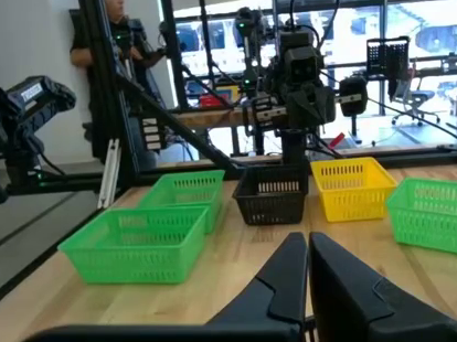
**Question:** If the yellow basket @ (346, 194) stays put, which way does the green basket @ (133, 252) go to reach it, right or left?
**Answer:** right

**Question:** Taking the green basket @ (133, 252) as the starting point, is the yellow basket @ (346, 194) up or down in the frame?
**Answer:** up

